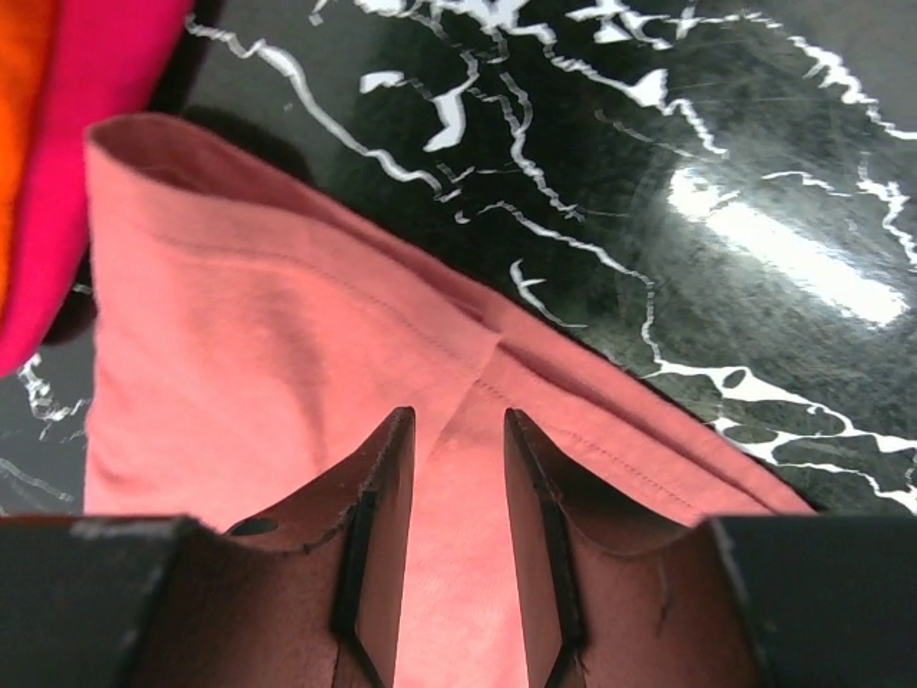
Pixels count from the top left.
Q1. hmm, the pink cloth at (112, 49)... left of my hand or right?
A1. left

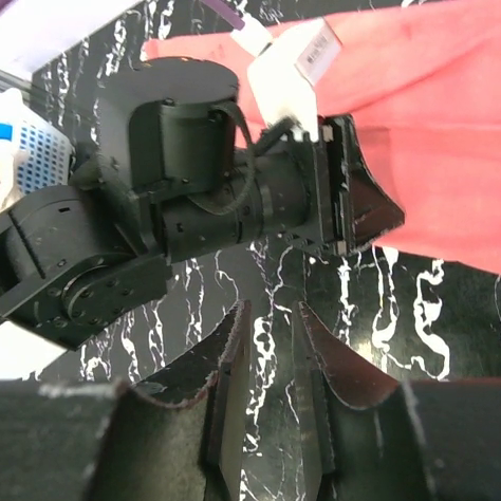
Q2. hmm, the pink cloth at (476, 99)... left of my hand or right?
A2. right

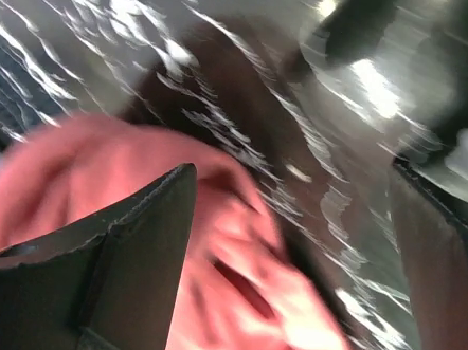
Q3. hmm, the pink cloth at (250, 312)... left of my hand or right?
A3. left

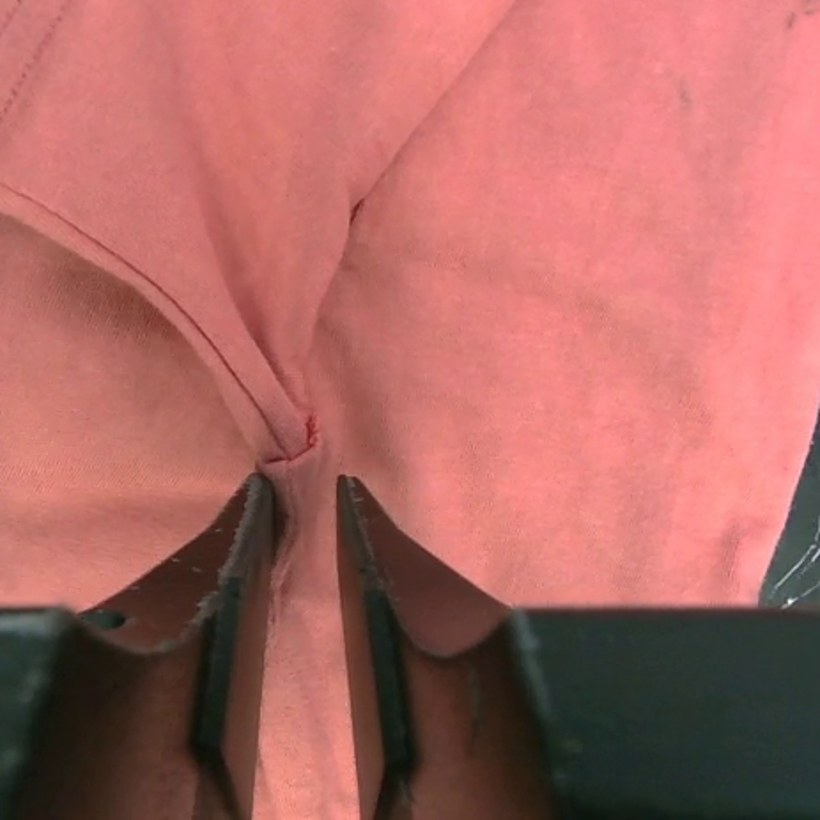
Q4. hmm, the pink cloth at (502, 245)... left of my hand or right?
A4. right

